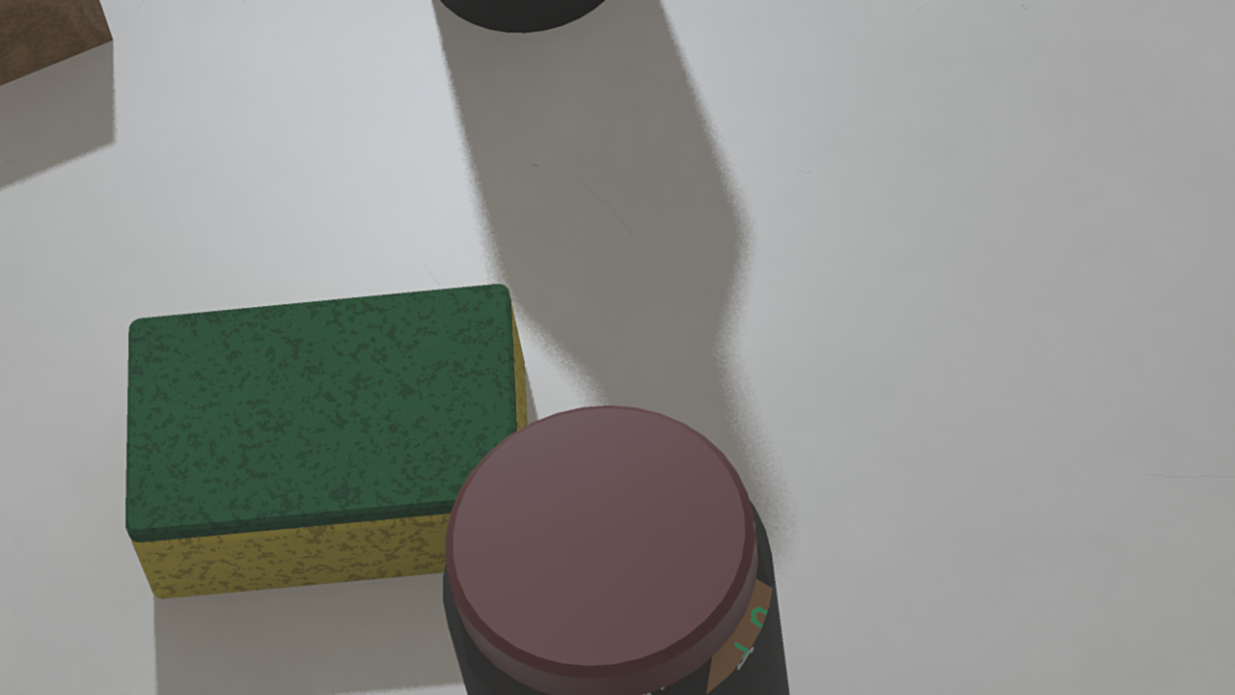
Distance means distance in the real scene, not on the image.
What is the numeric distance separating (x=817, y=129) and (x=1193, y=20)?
10.8cm

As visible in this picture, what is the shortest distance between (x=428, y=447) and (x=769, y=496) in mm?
91

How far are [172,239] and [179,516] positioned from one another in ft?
0.378

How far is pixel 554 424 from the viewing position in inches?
34.10

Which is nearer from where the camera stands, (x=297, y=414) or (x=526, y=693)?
(x=526, y=693)

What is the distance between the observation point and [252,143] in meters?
1.069

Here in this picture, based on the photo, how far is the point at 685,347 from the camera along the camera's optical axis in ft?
3.348

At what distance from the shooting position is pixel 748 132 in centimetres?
105.5

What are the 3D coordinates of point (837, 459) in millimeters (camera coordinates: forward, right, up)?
(998, 57, -29)

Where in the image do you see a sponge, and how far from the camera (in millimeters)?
(313, 435), 974 millimeters

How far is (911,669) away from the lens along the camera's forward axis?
0.964 metres

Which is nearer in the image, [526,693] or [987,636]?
[526,693]

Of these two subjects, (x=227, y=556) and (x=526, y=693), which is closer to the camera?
(x=526, y=693)

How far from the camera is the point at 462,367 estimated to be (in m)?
0.980

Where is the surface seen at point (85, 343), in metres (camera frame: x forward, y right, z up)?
(1.039, -0.143, 0.001)

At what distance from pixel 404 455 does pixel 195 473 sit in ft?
0.174

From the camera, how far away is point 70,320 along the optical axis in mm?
1043

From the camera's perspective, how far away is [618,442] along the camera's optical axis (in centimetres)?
86.2
